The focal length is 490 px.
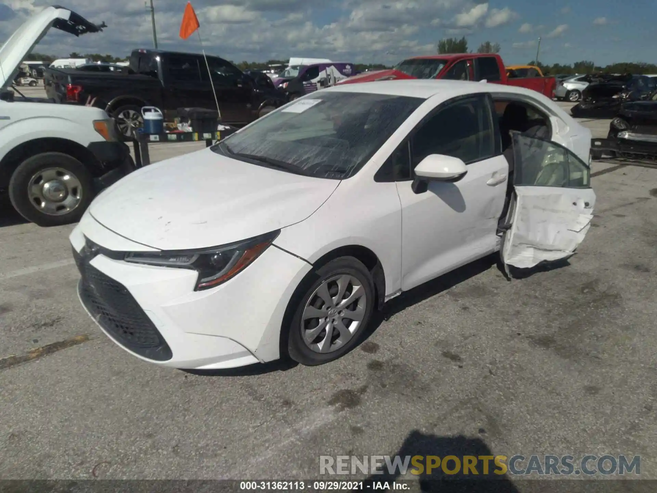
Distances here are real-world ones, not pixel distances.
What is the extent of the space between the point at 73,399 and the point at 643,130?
33.7ft

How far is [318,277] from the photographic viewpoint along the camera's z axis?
8.98 feet

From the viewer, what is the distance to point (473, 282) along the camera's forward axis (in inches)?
169

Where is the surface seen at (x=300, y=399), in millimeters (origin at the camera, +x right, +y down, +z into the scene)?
(-155, 851, 2742)

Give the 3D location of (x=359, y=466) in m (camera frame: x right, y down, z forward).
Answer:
(0.15, 1.04, 2.33)

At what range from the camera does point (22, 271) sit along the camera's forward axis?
432 centimetres

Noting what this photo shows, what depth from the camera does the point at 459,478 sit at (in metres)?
2.29

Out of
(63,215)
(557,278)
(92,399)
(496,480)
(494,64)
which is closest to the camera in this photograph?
(496,480)

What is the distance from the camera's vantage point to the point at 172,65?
441 inches

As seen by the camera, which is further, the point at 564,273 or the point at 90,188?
the point at 90,188

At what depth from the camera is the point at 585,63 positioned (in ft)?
212

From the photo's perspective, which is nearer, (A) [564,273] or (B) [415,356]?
(B) [415,356]

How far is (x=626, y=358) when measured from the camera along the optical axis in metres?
3.19

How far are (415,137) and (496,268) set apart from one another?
192 cm

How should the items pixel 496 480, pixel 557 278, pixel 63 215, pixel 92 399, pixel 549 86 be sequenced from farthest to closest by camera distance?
pixel 549 86
pixel 63 215
pixel 557 278
pixel 92 399
pixel 496 480

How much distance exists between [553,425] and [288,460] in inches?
54.9

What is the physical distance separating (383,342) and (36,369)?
216cm

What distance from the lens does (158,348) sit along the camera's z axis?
2.55 m

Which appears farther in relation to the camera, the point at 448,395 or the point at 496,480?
the point at 448,395

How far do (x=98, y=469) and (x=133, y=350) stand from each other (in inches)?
23.4

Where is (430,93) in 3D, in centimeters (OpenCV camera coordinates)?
(73, -110, 352)

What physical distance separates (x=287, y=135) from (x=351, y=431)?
2.22 meters

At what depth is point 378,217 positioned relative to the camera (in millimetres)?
2977
